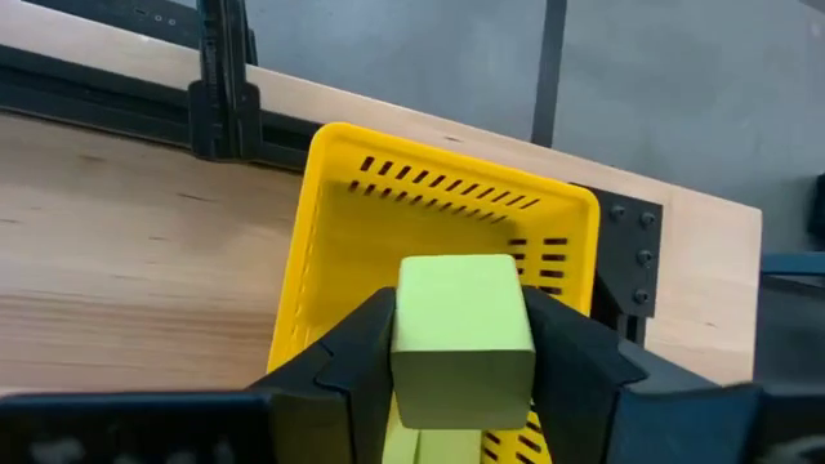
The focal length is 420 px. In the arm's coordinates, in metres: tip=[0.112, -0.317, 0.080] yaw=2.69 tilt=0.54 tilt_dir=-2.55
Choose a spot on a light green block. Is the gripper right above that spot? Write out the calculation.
Light green block: at (462, 356)
Spot straight below the gripper: (460, 303)
Gap right in the picture ≈ -0.008 m
Gap up in the picture ≈ -0.009 m
Picture right, in the arm's axes = (cos(yaw), sin(yaw)) = (cos(2.69), sin(2.69)) = (-0.900, 0.436)
Picture up, in the arm's axes = (-sin(yaw), cos(yaw)) = (-0.436, -0.900)
Move = gap right × picture right + gap up × picture up = -0.008 × (-0.900, 0.436) + (-0.009) × (-0.436, -0.900) = (0.011, 0.005) m
New position = tip + move = (0.112, -0.317) + (0.011, 0.005) = (0.123, -0.312) m
Distance to move = √(0.011² + 0.005²) = 0.012 m
Lined up (within 0.02 m)? 0.012 < 0.02, so yes
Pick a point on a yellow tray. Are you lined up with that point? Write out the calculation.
Yellow tray: at (402, 199)
Spot straight below the gripper: (460, 303)
Gap right in the picture ≈ 0.005 m (measured in the arm's xy plane; from this camera angle, the point appears left of the landing spot)
Gap up in the picture ≈ 0.041 m
Picture right, in the arm's axes = (cos(yaw), sin(yaw)) = (cos(2.69), sin(2.69)) = (-0.900, 0.436)
Picture up, in the arm's axes = (-sin(yaw), cos(yaw)) = (-0.436, -0.900)
Move = gap right × picture right + gap up × picture up = 0.005 × (-0.900, 0.436) + 0.041 × (-0.436, -0.900) = (-0.022, -0.035) m
New position = tip + move = (0.112, -0.317) + (-0.022, -0.035) = (0.090, -0.352) m
Distance to move = √((-0.022)² + (-0.035)²) = 0.041 m
Lined up (within 0.02 m)? 0.041 ≥ 0.02, so no
